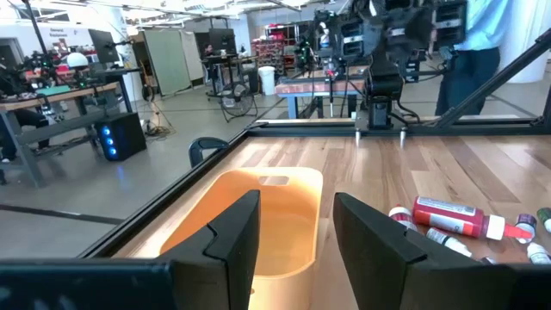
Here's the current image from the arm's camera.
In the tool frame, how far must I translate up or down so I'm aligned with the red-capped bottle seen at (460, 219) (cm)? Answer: It's 12.9 centimetres down.
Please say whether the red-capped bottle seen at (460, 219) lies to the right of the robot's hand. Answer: yes
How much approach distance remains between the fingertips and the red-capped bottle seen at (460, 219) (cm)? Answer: The red-capped bottle seen at (460, 219): 19.6 centimetres.
